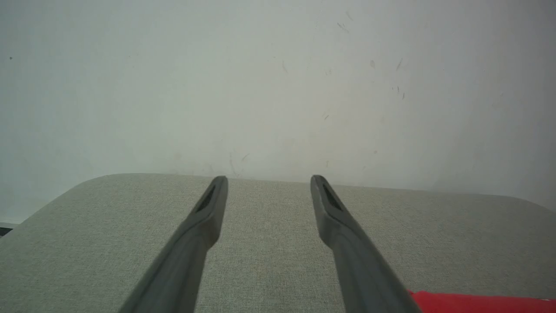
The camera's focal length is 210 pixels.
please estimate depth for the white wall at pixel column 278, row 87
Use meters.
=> 0.506 metres
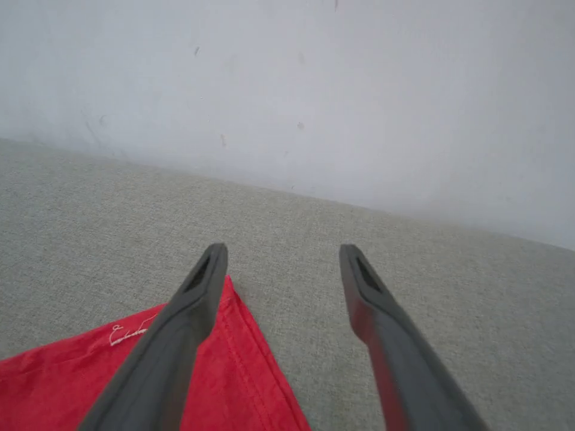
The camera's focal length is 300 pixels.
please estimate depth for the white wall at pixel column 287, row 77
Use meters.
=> 0.396 metres
